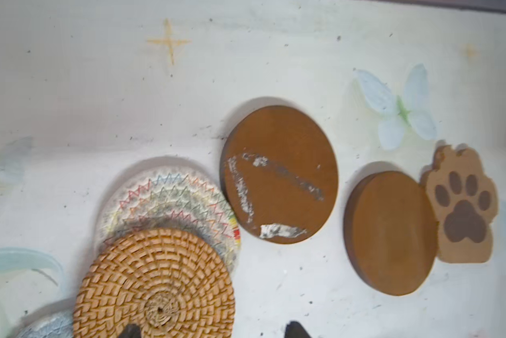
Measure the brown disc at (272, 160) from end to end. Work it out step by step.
Real size ≈ 10.8 cm
Opposite edges: (250, 114), (310, 236)
Size in pixels = √((310 − 250)² + (236 − 114)²) = 136 px
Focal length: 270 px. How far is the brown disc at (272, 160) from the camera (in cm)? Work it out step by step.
Distance from the camera = focal length × real size ÷ size in pixels = 270 × 10.8 ÷ 136 = 21.4 cm
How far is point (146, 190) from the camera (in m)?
0.196
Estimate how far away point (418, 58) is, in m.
0.308
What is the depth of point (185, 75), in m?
0.221
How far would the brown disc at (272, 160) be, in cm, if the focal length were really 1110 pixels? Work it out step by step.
Distance from the camera = focal length × real size ÷ size in pixels = 1110 × 10.8 ÷ 136 = 88.1 cm
